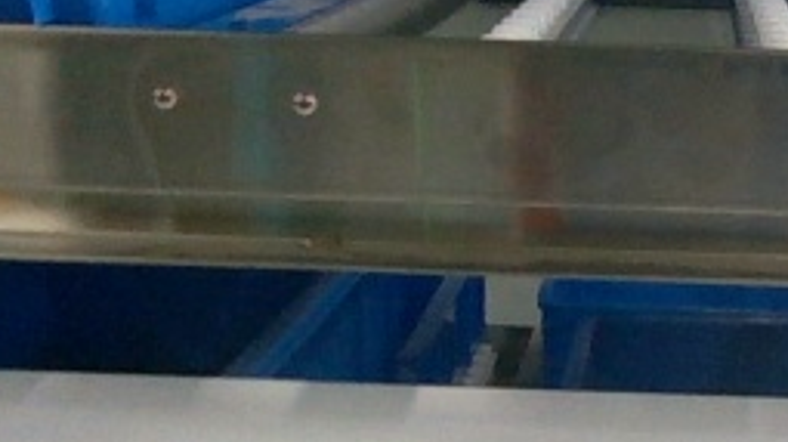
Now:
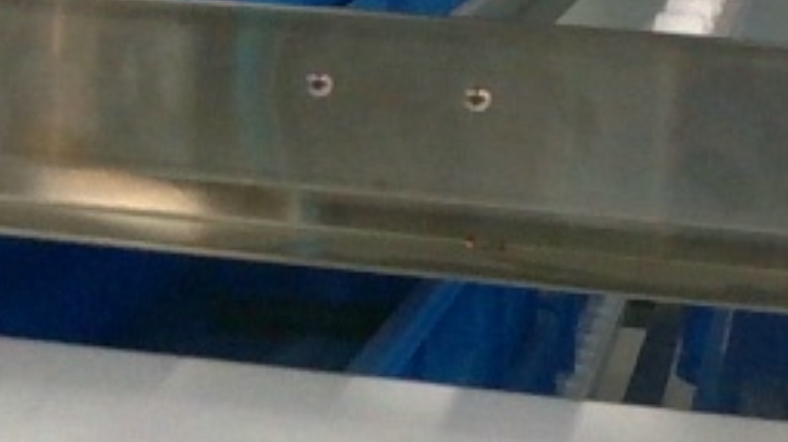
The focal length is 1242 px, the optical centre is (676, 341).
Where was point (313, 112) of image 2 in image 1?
[161, 124]
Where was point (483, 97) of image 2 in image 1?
[310, 102]
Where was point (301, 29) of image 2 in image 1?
[144, 49]
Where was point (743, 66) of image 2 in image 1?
[530, 62]
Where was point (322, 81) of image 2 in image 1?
[167, 95]
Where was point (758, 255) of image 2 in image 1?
[557, 228]
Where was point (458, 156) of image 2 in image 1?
[291, 155]
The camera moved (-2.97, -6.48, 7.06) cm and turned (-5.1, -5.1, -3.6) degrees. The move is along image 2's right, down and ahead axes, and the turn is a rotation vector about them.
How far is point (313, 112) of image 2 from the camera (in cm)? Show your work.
Same point in image 1: (161, 124)
Lens distortion: small
Corrected for the turn = (161, 124) rotated by (5.1, 5.1, 3.6) degrees = (295, -12)
Shift in y = -12 - 112 = -124 px
Pixels from centre = -12 - 341 = -353 px
Depth = (focal length × move down - pixels from centre × move ahead) / shift = (1242 × (-6.48) - (-353) × 7.06) / (-124) = (-8048.16 - (-2492.18)) / (-124) = -5555.98 / (-124) = 44.8 cm
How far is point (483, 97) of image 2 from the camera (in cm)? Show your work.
Same point in image 1: (310, 102)
Lens distortion: small
Corrected for the turn = (310, 102) rotated by (5.1, 5.1, 3.6) degrees = (440, -28)
Shift in y = -28 - 97 = -125 px
Pixels from centre = -28 - 341 = -369 px
Depth = (focal length × move down - pixels from centre × move ahead) / shift = (1242 × (-6.48) - (-369) × 7.06) / (-125) = (-8048.16 - (-2605.14)) / (-125) = -5443.02 / (-125) = 43.5 cm
